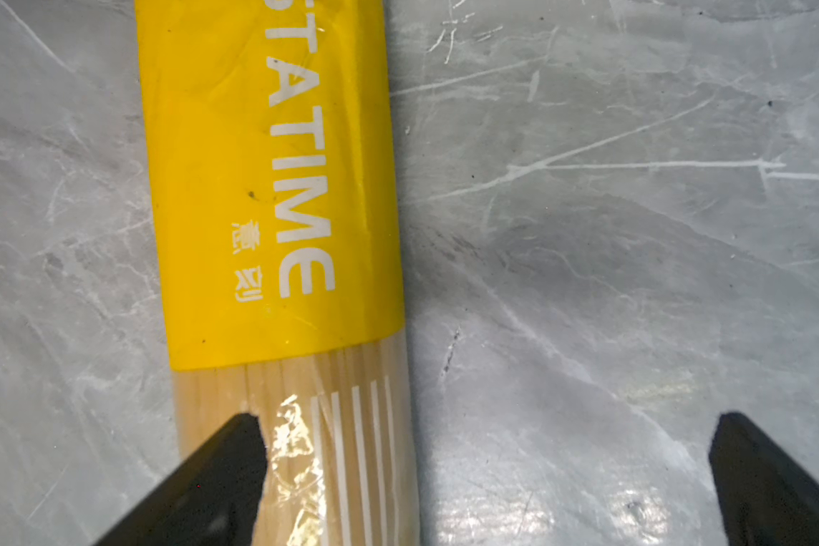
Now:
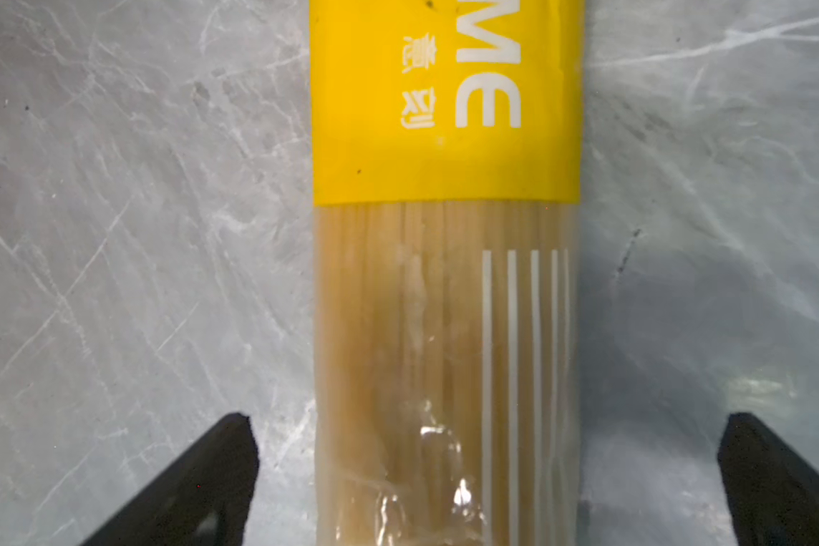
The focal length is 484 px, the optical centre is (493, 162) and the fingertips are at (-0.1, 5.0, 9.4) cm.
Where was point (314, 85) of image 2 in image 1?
[160, 262]
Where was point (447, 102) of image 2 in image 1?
[272, 278]
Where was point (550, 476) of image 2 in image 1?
out of view
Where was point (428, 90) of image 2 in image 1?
[256, 268]
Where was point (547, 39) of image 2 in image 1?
[354, 209]
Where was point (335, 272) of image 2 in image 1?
[193, 425]
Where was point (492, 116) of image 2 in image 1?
[310, 284]
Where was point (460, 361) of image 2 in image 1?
[300, 489]
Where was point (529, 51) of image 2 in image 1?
[338, 224]
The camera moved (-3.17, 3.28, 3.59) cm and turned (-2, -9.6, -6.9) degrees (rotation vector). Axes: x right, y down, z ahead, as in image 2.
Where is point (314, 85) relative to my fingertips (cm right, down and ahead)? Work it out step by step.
In image 1: (160, 262)
Lens distortion: small, but non-square pixels can throw off triangulation
Depth ≈ 13.3 cm
Right of the camera = (x - centre x) × depth / focal length = (314 - 493) × 13.3 / 484 = -4.9 cm
Down from the camera = (y - centre y) × depth / focal length = (85 - 162) × 13.3 / 484 = -2.1 cm
From the fingertips = (right, down, depth) - fingertips = (-4.9, -2.1, 13.3) - (-0.1, 5.0, 9.4) = (-4.8, -7.1, 3.9) cm
Between the fingers? no
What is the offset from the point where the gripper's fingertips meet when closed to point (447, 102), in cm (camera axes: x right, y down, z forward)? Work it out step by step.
In image 1: (272, 278)
Lens distortion: small, but non-square pixels can throw off triangulation
Depth ≈ 11.2 cm
Right of the camera = (x - centre x) × depth / focal length = (447 - 493) × 11.2 / 484 = -1.1 cm
Down from the camera = (y - centre y) × depth / focal length = (102 - 162) × 11.2 / 484 = -1.4 cm
From the fingertips = (right, down, depth) - fingertips = (-1.1, -1.4, 11.2) - (-0.1, 5.0, 9.4) = (-1.0, -6.4, 1.8) cm
Between the fingers? no
